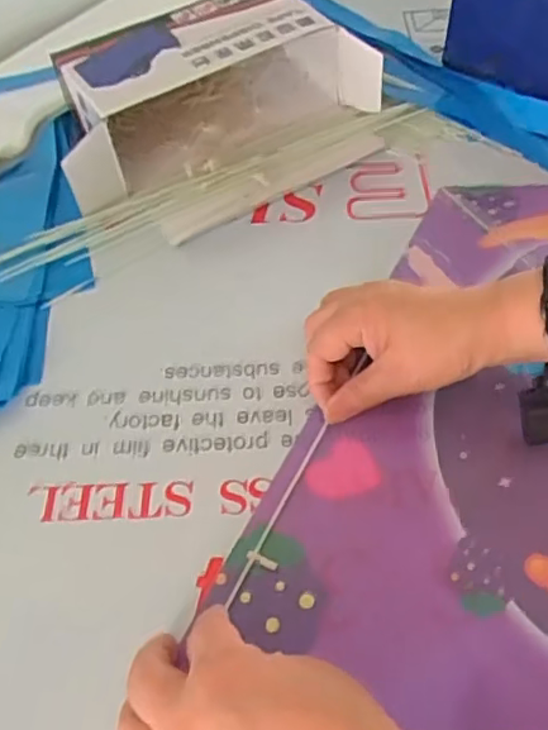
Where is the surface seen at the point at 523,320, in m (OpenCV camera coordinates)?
(0.138, -0.024, 0.387)

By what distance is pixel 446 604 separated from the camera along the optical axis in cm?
37.3

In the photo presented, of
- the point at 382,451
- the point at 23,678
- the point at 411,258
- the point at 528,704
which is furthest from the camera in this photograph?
the point at 411,258

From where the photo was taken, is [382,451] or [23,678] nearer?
[23,678]

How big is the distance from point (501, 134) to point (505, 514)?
0.34 meters

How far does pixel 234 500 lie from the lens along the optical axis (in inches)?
16.54

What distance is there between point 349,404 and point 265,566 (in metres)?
0.11

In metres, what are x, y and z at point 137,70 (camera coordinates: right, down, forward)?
(-0.103, -0.225, 0.553)

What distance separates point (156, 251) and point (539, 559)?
0.34 meters

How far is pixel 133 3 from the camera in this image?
756mm

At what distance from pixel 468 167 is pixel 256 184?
174 millimetres

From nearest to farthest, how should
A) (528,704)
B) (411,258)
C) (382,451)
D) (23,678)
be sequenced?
(528,704)
(23,678)
(382,451)
(411,258)

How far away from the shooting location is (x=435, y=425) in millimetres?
434

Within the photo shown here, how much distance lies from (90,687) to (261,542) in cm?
11.2

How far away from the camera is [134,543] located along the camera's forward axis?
41.1 centimetres

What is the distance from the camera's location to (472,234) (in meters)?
0.53

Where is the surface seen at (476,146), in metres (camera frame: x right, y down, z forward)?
(0.171, -0.185, 0.589)

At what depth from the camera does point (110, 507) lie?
1.393ft

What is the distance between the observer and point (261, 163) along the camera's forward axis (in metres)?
0.58

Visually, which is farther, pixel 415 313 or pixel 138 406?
pixel 138 406

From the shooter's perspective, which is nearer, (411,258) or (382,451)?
(382,451)

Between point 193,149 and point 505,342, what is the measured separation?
1.092 feet

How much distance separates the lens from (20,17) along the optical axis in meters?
0.73
